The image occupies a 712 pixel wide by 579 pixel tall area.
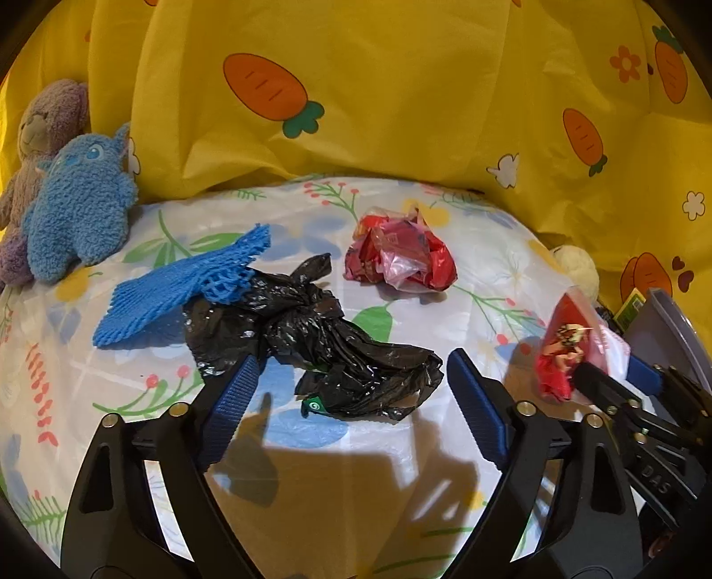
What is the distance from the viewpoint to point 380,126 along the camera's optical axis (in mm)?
309

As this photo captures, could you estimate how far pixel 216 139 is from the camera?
28.5 cm

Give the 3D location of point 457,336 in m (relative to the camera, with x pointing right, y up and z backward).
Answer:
(0.083, -0.042, -0.202)

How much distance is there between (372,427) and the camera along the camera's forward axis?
14.5 centimetres

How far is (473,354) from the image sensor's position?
19.0 centimetres

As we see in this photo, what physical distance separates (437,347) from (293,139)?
33.2cm

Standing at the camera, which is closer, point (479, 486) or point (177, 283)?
point (479, 486)

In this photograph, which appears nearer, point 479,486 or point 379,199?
point 479,486

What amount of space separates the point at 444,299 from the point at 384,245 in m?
0.075

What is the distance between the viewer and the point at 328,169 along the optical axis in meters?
0.369

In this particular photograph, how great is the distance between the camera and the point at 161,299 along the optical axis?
141 millimetres

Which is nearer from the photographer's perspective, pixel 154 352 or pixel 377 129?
pixel 154 352

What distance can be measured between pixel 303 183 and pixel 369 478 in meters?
0.347

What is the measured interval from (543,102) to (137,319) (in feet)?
1.929

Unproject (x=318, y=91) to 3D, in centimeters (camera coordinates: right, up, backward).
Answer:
(-4.6, 26.1, -30.0)

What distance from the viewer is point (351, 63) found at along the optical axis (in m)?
0.255

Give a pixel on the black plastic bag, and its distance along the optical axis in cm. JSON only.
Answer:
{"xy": [321, 339], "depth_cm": 15.4}

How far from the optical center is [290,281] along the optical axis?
17.6 centimetres
